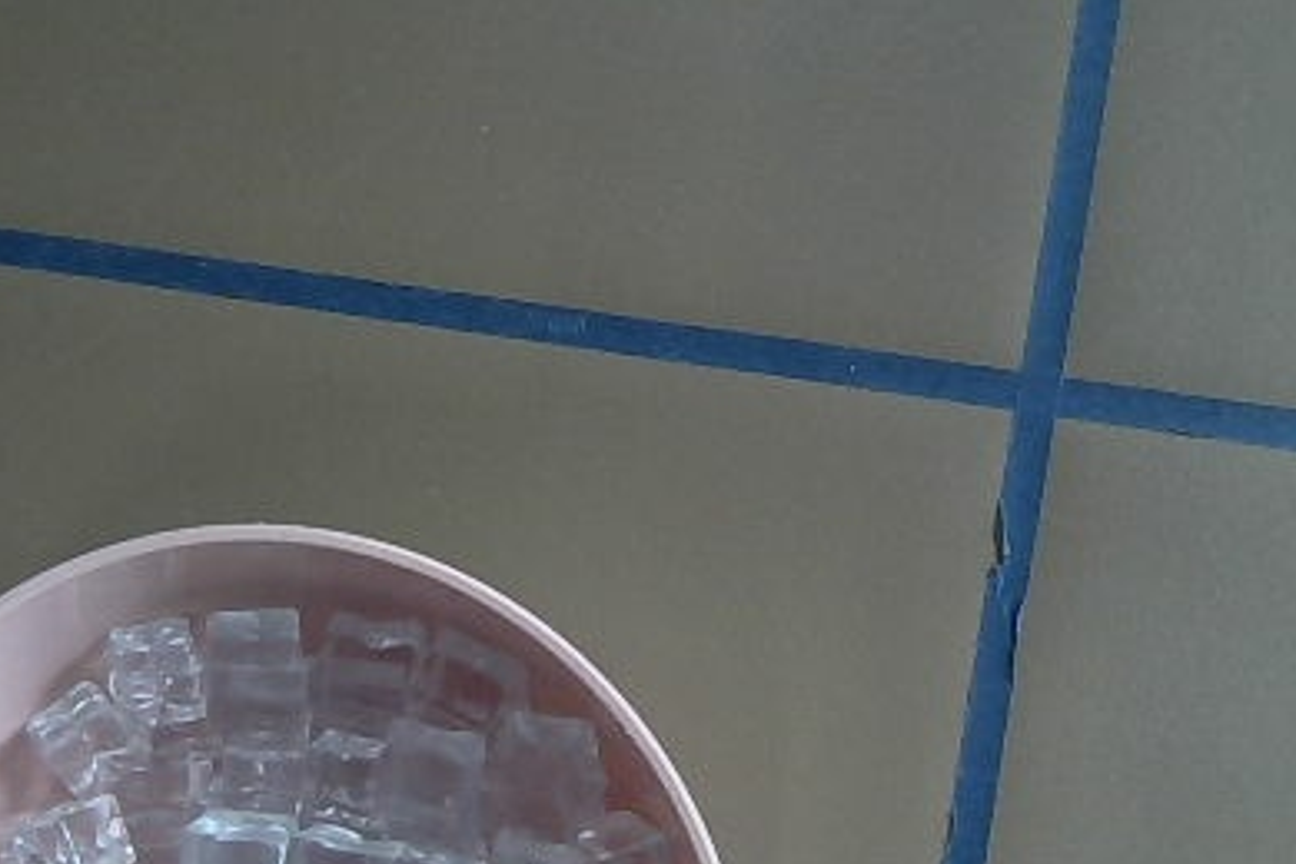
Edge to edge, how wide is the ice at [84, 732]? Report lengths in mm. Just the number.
21

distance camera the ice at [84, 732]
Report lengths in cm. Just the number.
35.8

